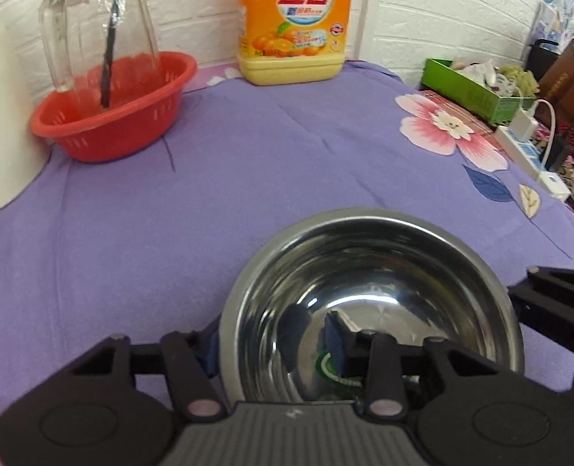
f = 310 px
Say how much deeper the point at (478, 208) sits than the point at (423, 305). Measure in inches. Just the number. 3.2
How far off is the point at (477, 230) from whoever took this picture? Measure in inches. Just the number. 8.7
The point at (97, 325) vs the point at (231, 128), which is nearer the lens? point at (97, 325)
Find the distance between the point at (178, 152) and the camera. Measure in inches. Just the number. 10.6
